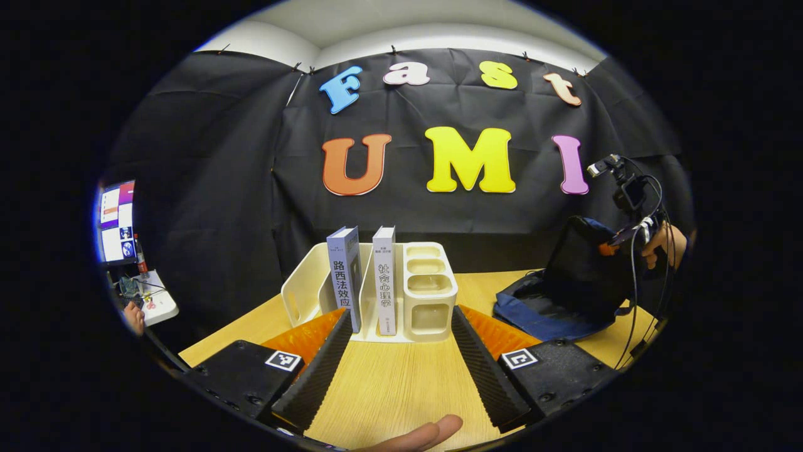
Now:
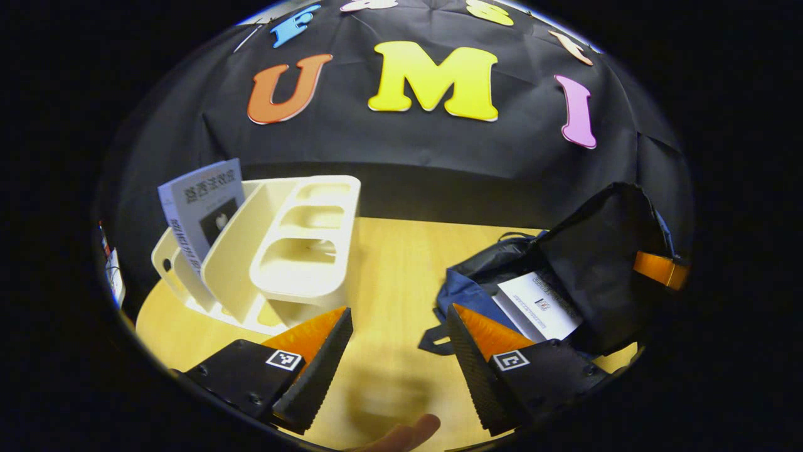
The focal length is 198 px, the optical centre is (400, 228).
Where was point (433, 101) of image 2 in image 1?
[471, 182]
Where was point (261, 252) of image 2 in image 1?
[406, 284]
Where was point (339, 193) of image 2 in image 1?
[427, 252]
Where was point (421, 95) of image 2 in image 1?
[463, 177]
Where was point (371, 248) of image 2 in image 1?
hidden
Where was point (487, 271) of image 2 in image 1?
[521, 292]
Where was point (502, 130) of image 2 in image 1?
[519, 197]
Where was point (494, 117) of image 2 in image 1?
[513, 188]
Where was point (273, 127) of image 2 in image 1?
[350, 199]
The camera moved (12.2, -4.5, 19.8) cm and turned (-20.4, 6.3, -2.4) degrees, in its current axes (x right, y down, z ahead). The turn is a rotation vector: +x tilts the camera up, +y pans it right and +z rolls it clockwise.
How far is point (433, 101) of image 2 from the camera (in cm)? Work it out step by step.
In image 1: (471, 182)
Lens distortion: too large to triangulate
Depth ≈ 41.1 cm
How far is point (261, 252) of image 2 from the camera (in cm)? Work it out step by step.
In image 1: (406, 284)
Lens distortion: too large to triangulate
Depth ≈ 18.2 cm
